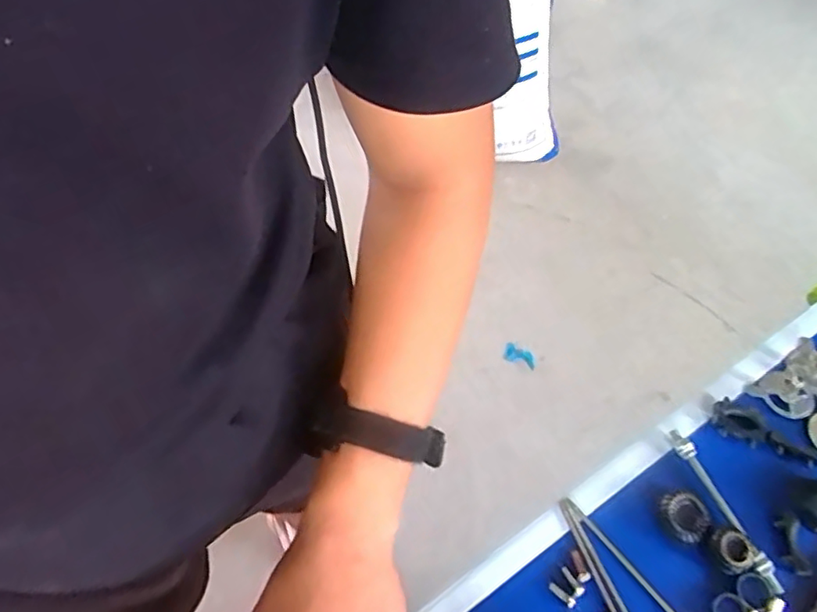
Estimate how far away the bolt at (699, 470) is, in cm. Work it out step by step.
Endpoints: (673, 430), (782, 594)
Actual size ≈ 15.4 cm
Size in pixels = √((782 - 673)² + (594 - 430)²) = 197 px
Focal length ≈ 600 px
Distance from the camera = focal length × actual size / size in pixels = 600 × 15.4 / 197 = 46.9 cm
